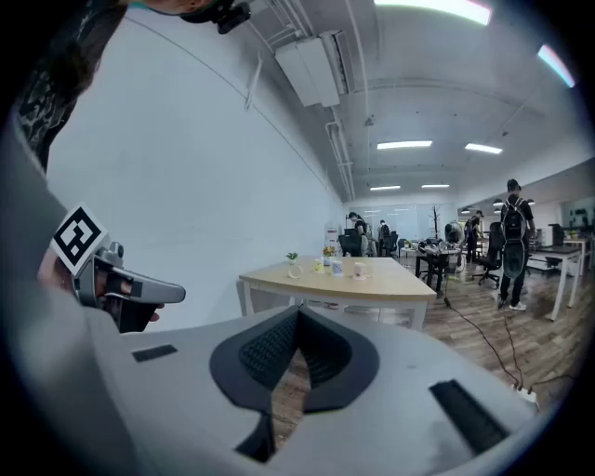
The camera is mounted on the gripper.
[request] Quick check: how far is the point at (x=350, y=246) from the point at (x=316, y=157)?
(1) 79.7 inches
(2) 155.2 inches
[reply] 1
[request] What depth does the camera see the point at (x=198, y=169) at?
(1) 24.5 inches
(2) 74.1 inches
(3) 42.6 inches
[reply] 1
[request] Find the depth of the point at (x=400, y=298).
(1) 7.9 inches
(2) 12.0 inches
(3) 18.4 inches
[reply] 3
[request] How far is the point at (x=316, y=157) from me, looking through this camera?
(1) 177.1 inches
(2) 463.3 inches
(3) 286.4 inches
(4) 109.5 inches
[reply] 4
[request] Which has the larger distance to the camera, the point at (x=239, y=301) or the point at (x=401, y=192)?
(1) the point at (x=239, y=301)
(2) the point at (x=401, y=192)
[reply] 2
